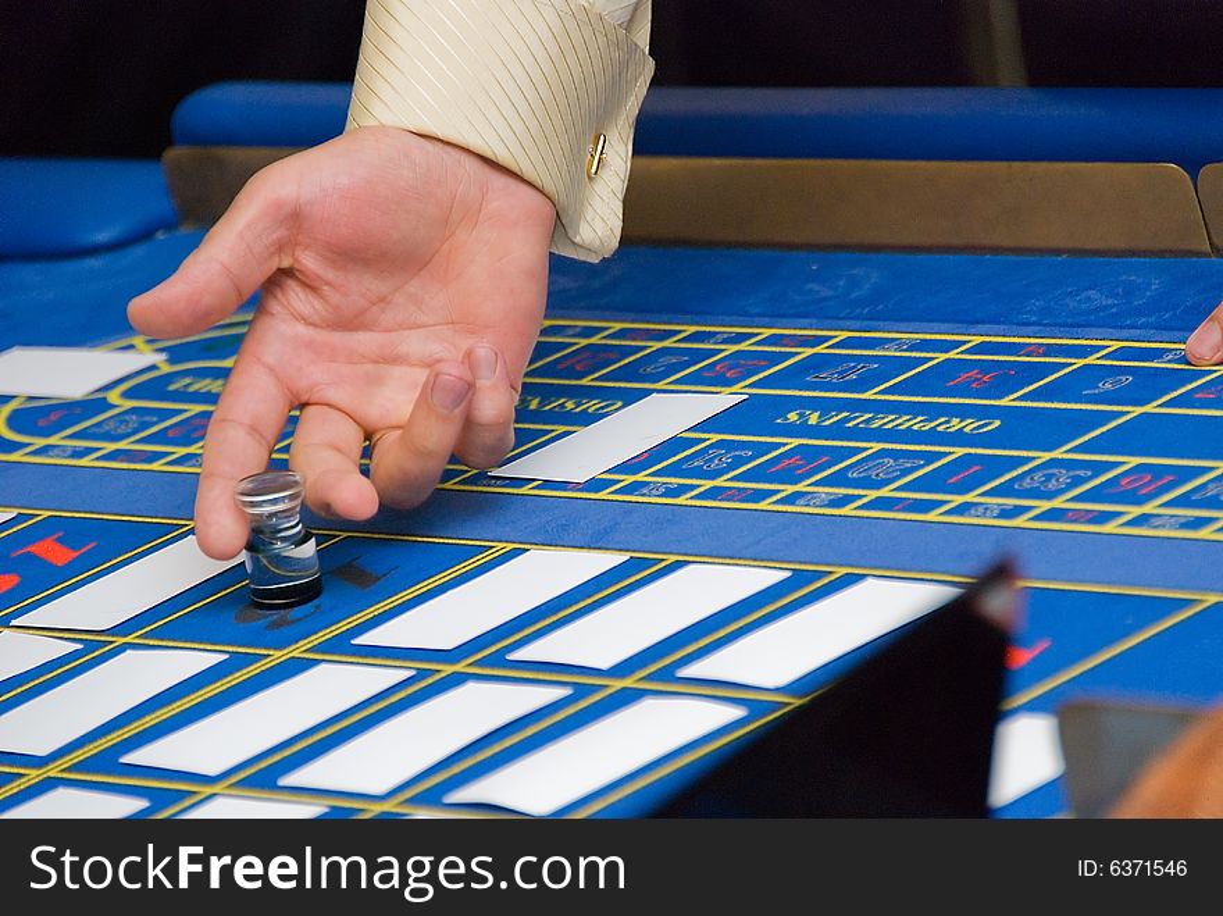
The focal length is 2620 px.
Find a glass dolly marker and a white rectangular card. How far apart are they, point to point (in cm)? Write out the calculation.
Glass dolly marker: pixel (278, 541), depth ≈ 101.5 cm
White rectangular card: pixel (596, 755), depth ≈ 89.7 cm
Gap across the image ≈ 14.2 cm
Depth gap = 101.5 - 89.7 = 11.8 cm
Total distance = sqrt(gap across the image^2 + depth gap^2) = sqrt(14.2^2 + 11.8^2) = 18.5 cm
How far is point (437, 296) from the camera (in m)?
1.15
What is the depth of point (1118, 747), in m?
0.87
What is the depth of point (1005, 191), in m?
1.35
